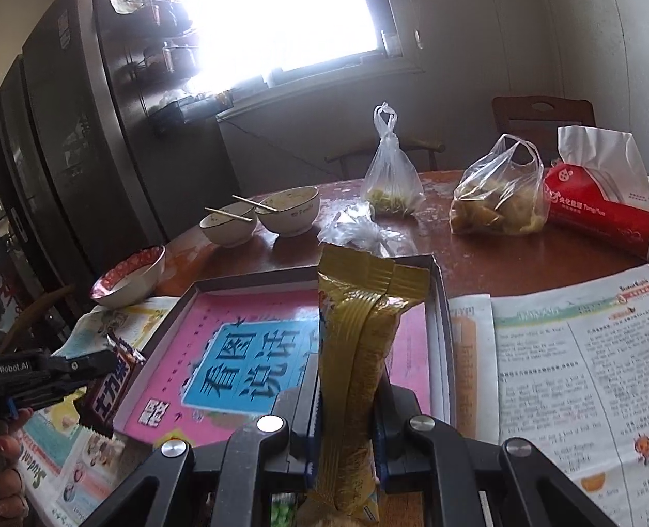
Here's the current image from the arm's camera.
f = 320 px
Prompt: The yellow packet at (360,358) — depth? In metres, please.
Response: 0.086

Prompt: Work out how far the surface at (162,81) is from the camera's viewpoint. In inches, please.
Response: 34.7

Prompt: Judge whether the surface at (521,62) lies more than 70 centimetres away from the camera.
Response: Yes.

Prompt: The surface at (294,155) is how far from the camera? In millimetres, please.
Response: 1351

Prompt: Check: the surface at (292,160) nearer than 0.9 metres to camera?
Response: No.

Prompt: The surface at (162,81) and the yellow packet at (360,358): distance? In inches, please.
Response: 47.2

